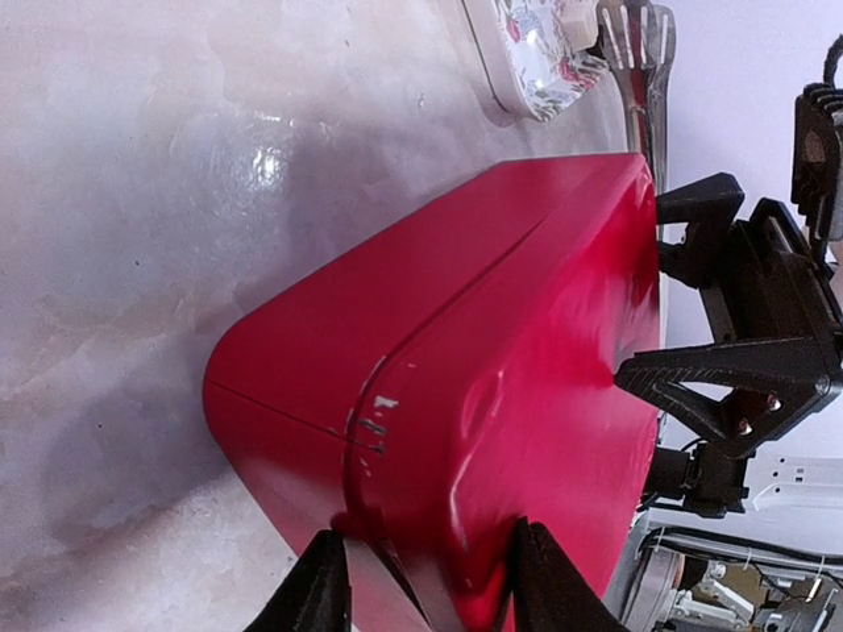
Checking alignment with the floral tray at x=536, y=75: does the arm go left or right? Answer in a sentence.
In this image, the floral tray at x=536, y=75 sits on the gripper's right.
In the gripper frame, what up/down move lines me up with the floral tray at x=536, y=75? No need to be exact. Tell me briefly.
You'd move 11 cm up.
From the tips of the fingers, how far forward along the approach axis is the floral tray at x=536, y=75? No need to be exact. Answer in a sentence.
The floral tray at x=536, y=75 lies ahead of the gripper tips, along the gripper axis, by 19 cm.
